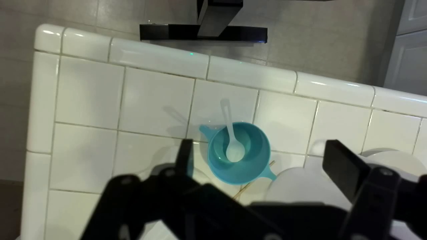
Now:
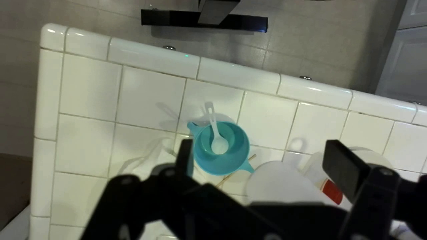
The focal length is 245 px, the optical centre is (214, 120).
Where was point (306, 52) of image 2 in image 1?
[307, 62]
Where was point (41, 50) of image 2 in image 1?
[35, 53]
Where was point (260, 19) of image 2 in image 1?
[259, 30]
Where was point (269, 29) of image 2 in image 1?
[268, 40]
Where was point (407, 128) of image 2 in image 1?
out of view
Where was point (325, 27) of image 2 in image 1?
[324, 36]
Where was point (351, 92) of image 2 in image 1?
[373, 88]
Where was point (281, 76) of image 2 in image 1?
[297, 73]
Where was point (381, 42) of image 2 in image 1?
[381, 49]
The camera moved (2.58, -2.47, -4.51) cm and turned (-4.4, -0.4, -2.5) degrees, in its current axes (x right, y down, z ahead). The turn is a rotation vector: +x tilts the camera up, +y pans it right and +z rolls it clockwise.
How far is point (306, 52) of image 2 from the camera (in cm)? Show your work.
Same point in image 1: (307, 62)
Lens distortion: small
Without the rotation = (307, 62) rotated by (4.4, 0.4, 2.5) degrees = (314, 46)
Parallax in x = 314 - 306 = 8 px, too small to triangulate
Depth by eye ≈ 139.4 cm
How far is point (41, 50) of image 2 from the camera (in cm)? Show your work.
Same point in image 1: (35, 53)
Lens distortion: small
Without the rotation = (35, 53) rotated by (4.4, 0.4, 2.5) degrees = (37, 25)
Parallax in y = 25 - 50 = -25 px
Pixels from centre = 25 - 120 = -95 px
Depth = (focal length * move down - pixels from centre * move ahead) / parallax = (245 * (-2.47) - (-95) * (-4.51)) / (-25) = (-605.15 - 428.45) / (-25) = -1033.6 / (-25) = 41.3 cm
